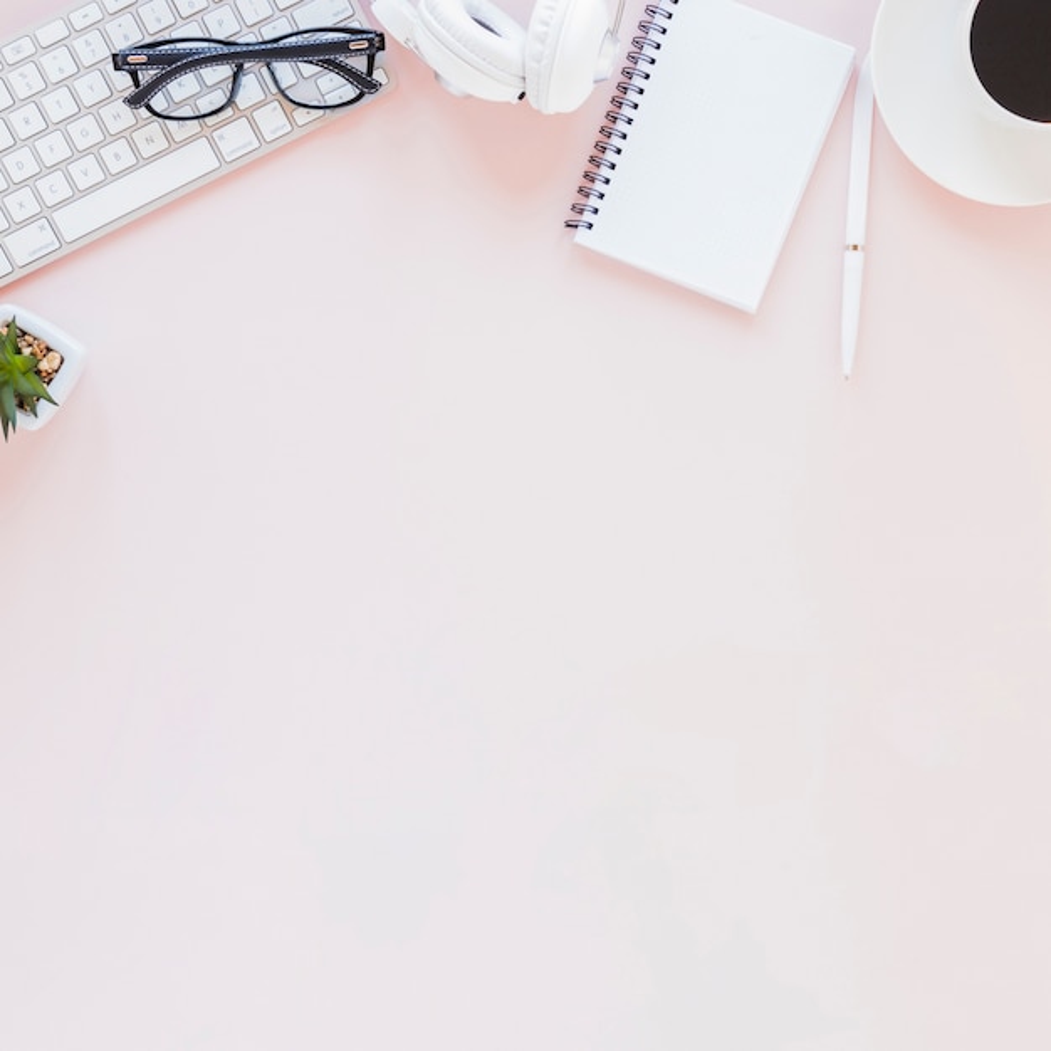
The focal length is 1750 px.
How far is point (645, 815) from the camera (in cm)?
96.9
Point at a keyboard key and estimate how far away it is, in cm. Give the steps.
Position in the image: (136, 188)
Edges: (59, 229), (214, 151)
Size in pixels = sqrt((214 - 59)^2 + (229 - 151)^2) = 174 px
Actual size: about 9.1 cm
Distance = focal length * actual size / size in pixels = 1750 * 9.1 / 174 = 91.5 cm
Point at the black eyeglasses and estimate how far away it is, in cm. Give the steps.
Position in the image: (224, 66)
Edges: (116, 69), (375, 62)
Size in pixels = sqrt((375 - 116)^2 + (69 - 62)^2) = 259 px
Actual size: about 13.4 cm
Distance = focal length * actual size / size in pixels = 1750 * 13.4 / 259 = 90.5 cm
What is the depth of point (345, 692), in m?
0.968
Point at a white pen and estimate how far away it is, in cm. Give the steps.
Position in the image: (855, 214)
Edges: (848, 378), (865, 59)
Size in pixels = sqrt((865 - 848)^2 + (378 - 59)^2) = 319 px
Actual size: about 16.7 cm
Distance = focal length * actual size / size in pixels = 1750 * 16.7 / 319 = 91.6 cm
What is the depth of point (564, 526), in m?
0.954
